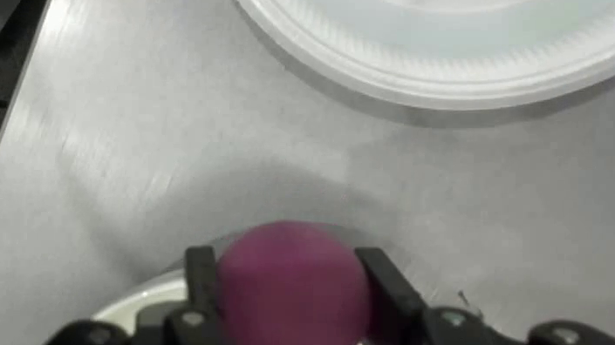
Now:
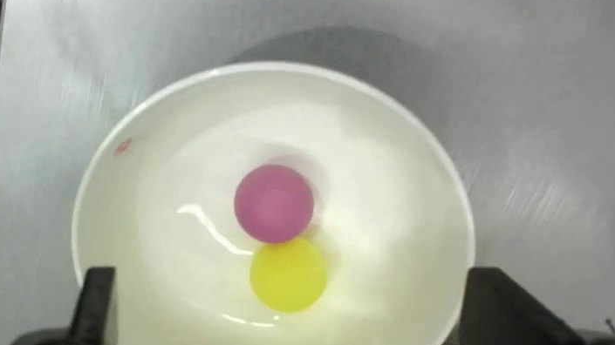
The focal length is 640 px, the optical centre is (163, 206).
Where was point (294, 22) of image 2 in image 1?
[301, 209]
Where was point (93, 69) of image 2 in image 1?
[85, 212]
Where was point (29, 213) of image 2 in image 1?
out of view
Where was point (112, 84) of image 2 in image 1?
[102, 231]
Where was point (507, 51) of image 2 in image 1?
[506, 279]
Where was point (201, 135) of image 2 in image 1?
hidden
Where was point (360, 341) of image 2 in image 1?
out of view
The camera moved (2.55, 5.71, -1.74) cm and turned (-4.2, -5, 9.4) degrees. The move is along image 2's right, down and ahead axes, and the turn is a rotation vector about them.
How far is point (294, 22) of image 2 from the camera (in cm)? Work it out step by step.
In image 1: (301, 209)
Lens distortion: small
Corrected for the turn = (301, 209) rotated by (4.2, 5, -9.4) degrees = (356, 134)
Disparity in y = 134 - 22 = 112 px
Pixels from centre = 134 - 206 = -72 px
Depth = (focal length * move down - pixels from centre * move ahead) / disparity = (640 * 5.71 - (-72) * (-1.74)) / 112 = (3654.4 - 125.28) / 112 = 3529.12 / 112 = 31.5 cm
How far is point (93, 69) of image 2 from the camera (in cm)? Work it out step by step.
In image 1: (85, 212)
Lens distortion: small
Corrected for the turn = (85, 212) rotated by (4.2, 5, -9.4) degrees = (139, 173)
Disparity in y = 173 - 69 = 104 px
Pixels from centre = 173 - 206 = -33 px
Depth = (focal length * move down - pixels from centre * move ahead) / disparity = (640 * 5.71 - (-33) * (-1.74)) / 104 = (3654.4 - 57.42) / 104 = 3596.98 / 104 = 34.6 cm
